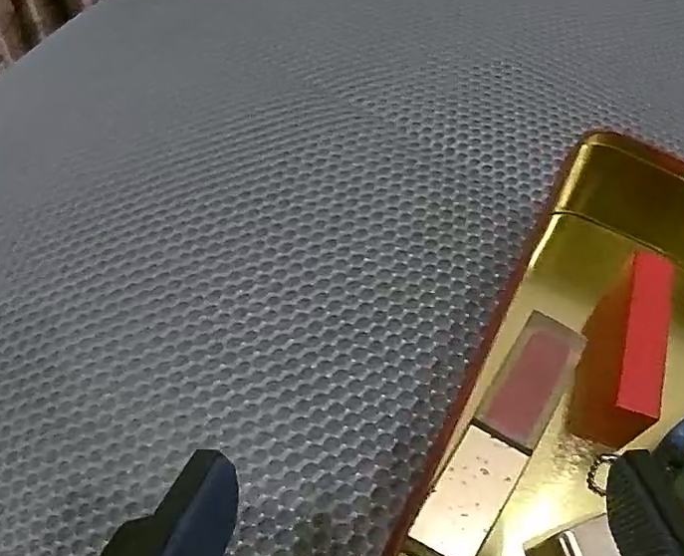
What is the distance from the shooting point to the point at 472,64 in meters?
0.32

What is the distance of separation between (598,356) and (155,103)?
0.25 m

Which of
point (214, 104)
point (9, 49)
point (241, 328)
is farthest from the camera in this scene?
point (9, 49)

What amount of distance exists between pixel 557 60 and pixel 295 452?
0.26 m

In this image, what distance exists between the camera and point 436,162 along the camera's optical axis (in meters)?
0.28

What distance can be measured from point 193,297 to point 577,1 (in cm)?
30.7

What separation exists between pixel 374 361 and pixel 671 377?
114 millimetres

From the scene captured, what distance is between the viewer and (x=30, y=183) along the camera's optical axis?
0.28m

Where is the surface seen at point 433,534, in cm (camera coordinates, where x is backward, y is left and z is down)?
(-16.9, -2.6, 7.5)

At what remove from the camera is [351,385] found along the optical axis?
0.22 meters

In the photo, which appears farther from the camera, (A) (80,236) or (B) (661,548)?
(A) (80,236)

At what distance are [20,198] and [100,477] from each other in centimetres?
15.1

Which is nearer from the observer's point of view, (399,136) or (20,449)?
(20,449)

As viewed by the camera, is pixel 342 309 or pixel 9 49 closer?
pixel 342 309

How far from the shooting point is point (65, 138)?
11.70 inches

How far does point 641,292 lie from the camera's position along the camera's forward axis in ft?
0.63

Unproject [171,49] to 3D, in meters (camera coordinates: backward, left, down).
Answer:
(-0.332, 0.101, -0.132)

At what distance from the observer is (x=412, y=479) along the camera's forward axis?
0.20 m

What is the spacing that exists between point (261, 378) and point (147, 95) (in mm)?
177

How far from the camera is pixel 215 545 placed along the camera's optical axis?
9.7 cm

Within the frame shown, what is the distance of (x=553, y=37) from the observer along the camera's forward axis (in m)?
0.33

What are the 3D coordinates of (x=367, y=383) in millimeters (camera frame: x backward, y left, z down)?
(-220, -9, 38)

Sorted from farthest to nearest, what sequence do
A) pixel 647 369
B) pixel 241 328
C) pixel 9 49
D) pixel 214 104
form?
pixel 9 49, pixel 214 104, pixel 241 328, pixel 647 369
